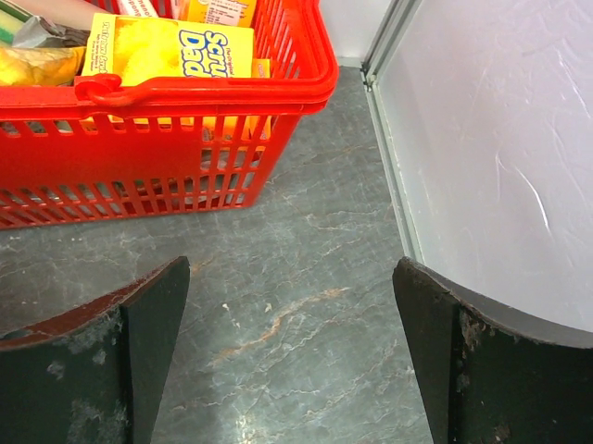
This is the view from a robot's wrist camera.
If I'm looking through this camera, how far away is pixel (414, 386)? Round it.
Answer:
41 centimeters.
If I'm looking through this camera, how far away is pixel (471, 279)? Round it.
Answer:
43 centimeters.
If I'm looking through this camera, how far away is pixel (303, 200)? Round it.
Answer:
48 centimeters.
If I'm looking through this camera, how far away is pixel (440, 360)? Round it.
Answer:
10 centimeters.
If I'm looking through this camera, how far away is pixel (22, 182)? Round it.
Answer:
29 centimeters.
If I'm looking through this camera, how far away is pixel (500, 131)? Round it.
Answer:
38 centimeters.
